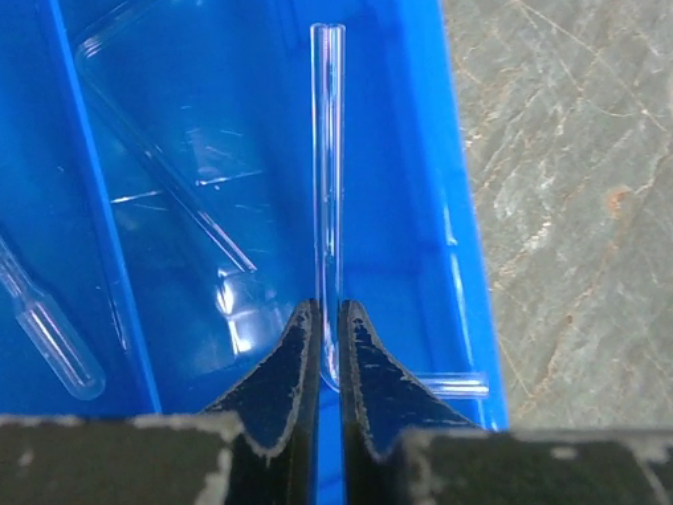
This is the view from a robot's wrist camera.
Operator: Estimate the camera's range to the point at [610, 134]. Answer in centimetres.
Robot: I'd estimate 30.2 cm.
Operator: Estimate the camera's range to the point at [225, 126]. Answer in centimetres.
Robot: I'd estimate 20.7 cm.
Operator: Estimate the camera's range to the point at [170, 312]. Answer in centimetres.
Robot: I'd estimate 20.3 cm.
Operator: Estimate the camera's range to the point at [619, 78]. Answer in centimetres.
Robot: I'd estimate 30.3 cm.
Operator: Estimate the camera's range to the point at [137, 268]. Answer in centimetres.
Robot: I'd estimate 19.7 cm.
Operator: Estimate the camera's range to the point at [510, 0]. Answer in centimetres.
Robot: I'd estimate 26.8 cm.
